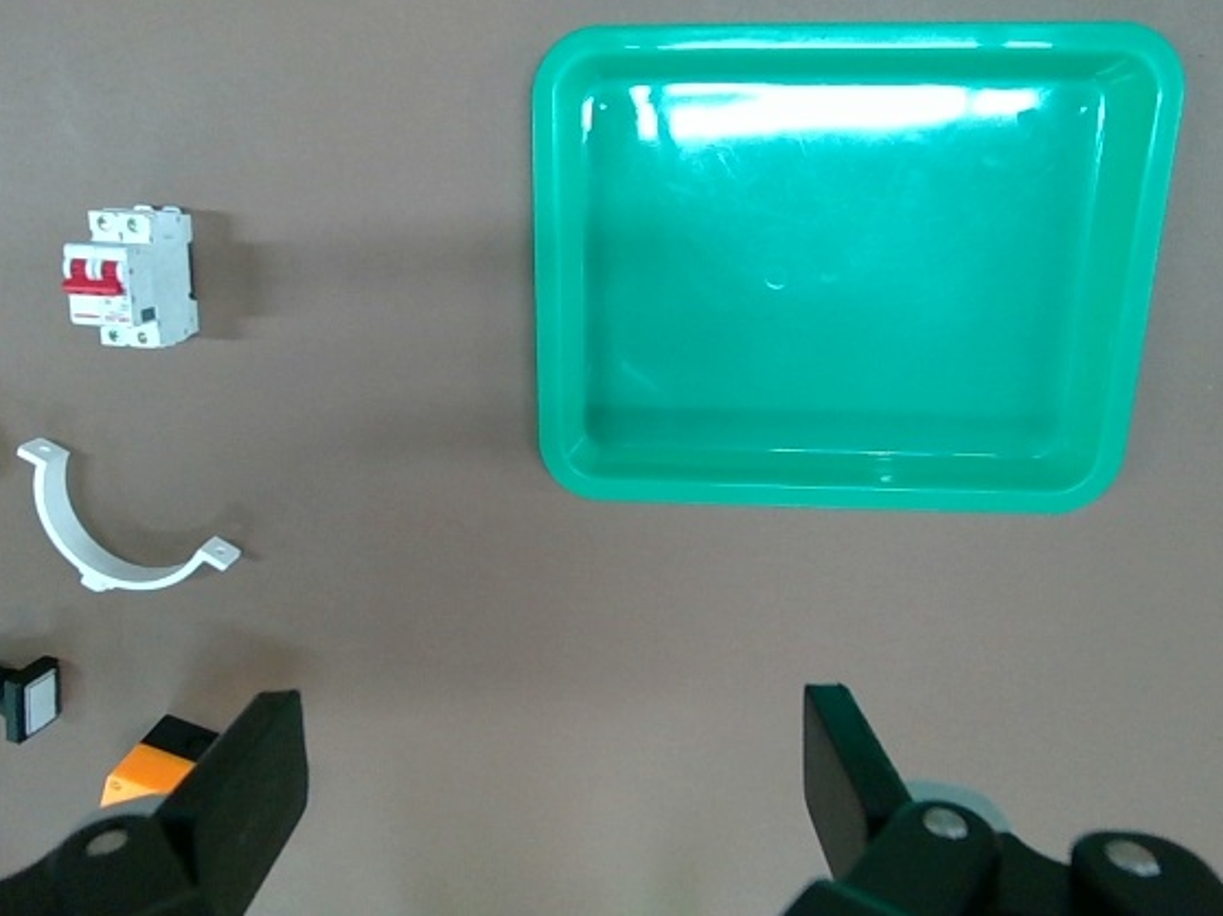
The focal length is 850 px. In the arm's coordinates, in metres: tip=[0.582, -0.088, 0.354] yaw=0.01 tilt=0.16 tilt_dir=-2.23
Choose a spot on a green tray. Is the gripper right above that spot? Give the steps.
Green tray: pixel (562, 259)
Spot straight below the gripper: (647, 349)
Error right in the picture ~ -0.046 m
Error up in the picture ~ 0.055 m
Picture right, in the arm's axes = (cos(yaw), sin(yaw)) = (cos(0.01), sin(0.01)) = (1.000, 0.010)
Picture up, in the arm's axes = (-sin(yaw), cos(yaw)) = (-0.010, 1.000)
Move = error right * picture right + error up * picture up = -0.046 * (1.000, 0.010) + 0.055 * (-0.010, 1.000) = (-0.047, 0.055) m
Target = tip + move = (0.582, -0.088) + (-0.047, 0.055) = (0.535, -0.033) m
Length of the move = sqrt((-0.047)**2 + 0.055**2) = 0.072 m
Lined up (within 0.02 m)? 0.072 >= 0.02, so no
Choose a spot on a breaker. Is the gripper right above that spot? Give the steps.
Breaker: pixel (132, 277)
Spot straight below the gripper: (647, 349)
Error right in the picture ~ -0.279 m
Error up in the picture ~ 0.050 m
Picture right, in the arm's axes = (cos(yaw), sin(yaw)) = (cos(0.01), sin(0.01)) = (1.000, 0.010)
Picture up, in the arm's axes = (-sin(yaw), cos(yaw)) = (-0.010, 1.000)
Move = error right * picture right + error up * picture up = -0.279 * (1.000, 0.010) + 0.050 * (-0.010, 1.000) = (-0.280, 0.047) m
Target = tip + move = (0.582, -0.088) + (-0.280, 0.047) = (0.302, -0.041) m
Length of the move = sqrt((-0.280)**2 + 0.047**2) = 0.284 m
Lined up (within 0.02 m)? 0.284 >= 0.02, so no
